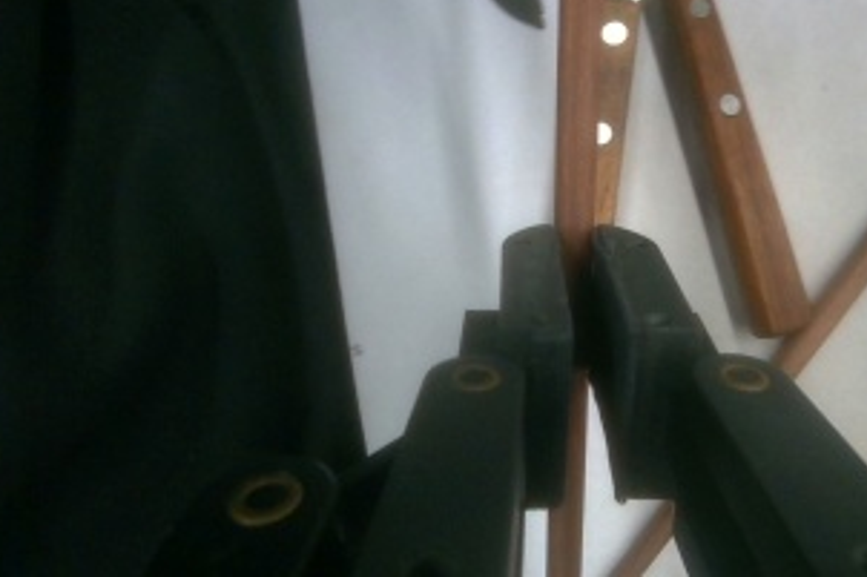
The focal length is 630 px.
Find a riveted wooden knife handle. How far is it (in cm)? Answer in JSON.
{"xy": [762, 254], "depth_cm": 16.3}
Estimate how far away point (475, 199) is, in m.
0.174
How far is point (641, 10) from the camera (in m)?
0.176
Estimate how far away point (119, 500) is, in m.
0.185
